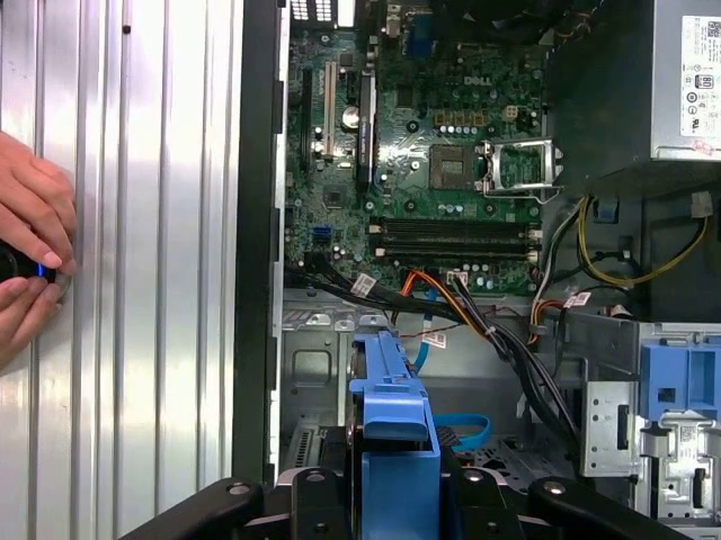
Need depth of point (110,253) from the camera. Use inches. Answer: 16.9 inches
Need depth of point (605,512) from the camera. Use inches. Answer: 3.9 inches
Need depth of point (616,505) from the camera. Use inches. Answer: 4.0 inches
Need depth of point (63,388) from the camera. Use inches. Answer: 16.9 inches
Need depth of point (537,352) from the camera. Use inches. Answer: 16.1 inches
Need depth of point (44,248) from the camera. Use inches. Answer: 15.1 inches
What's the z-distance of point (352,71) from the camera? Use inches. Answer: 16.3 inches
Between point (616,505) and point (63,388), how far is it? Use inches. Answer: 18.9 inches
